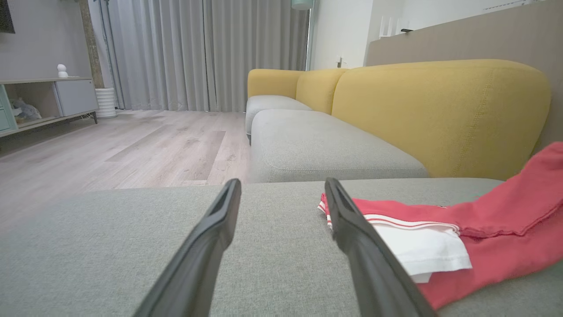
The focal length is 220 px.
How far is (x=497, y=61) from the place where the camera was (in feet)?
1.925

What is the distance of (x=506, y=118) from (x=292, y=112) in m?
0.964

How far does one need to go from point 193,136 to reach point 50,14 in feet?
6.361

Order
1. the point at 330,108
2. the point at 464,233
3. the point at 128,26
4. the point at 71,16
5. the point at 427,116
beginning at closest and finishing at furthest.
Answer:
the point at 464,233 → the point at 427,116 → the point at 330,108 → the point at 71,16 → the point at 128,26

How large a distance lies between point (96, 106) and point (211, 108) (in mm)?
1488

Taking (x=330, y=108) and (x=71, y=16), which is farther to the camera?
(x=71, y=16)

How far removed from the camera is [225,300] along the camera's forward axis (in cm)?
19.2

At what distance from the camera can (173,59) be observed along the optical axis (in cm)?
308.0

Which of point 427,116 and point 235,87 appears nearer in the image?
point 427,116

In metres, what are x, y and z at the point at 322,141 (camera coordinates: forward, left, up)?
(0.750, -0.143, 0.092)

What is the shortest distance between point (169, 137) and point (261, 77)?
1298 millimetres

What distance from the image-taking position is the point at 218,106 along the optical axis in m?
3.411

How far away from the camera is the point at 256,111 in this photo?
1725mm

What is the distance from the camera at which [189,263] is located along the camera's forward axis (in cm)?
6.1

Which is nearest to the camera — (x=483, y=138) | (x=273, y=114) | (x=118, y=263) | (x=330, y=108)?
(x=118, y=263)

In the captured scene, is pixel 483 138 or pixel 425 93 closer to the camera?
pixel 483 138

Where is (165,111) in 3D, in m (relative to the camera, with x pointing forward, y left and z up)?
(3.221, 1.762, 0.858)

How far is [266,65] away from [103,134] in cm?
234.4

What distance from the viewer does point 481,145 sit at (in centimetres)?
61.3

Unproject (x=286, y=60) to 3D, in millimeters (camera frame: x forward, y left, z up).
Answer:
(3318, -84, 1665)

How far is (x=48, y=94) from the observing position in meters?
1.748

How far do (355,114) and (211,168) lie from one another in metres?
0.938

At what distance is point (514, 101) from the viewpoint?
56.5 centimetres
